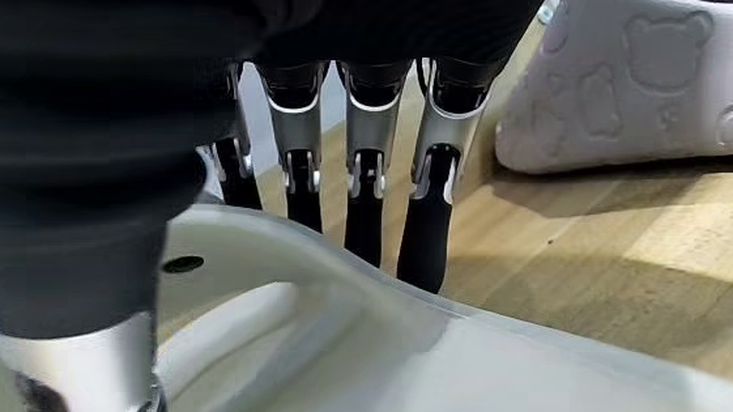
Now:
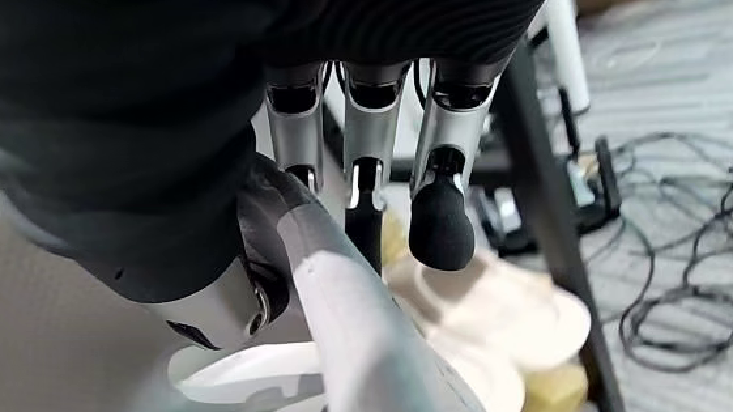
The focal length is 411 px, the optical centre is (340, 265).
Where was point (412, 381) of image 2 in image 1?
moved
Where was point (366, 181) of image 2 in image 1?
moved
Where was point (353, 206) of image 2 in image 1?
moved
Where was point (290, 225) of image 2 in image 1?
moved
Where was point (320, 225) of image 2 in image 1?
moved
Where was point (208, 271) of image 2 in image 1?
on the gripper
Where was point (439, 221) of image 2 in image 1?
moved
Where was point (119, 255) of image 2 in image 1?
on the gripper
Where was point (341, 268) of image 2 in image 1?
moved
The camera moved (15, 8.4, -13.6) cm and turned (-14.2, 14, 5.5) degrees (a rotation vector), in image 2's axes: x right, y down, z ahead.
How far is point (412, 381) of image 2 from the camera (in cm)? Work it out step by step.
Same point in image 1: it moved, so can't triangulate
Depth by eye ≈ 5.4 cm
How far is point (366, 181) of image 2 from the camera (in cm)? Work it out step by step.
Same point in image 1: it moved, so can't triangulate
Depth by eye ≈ 16.0 cm
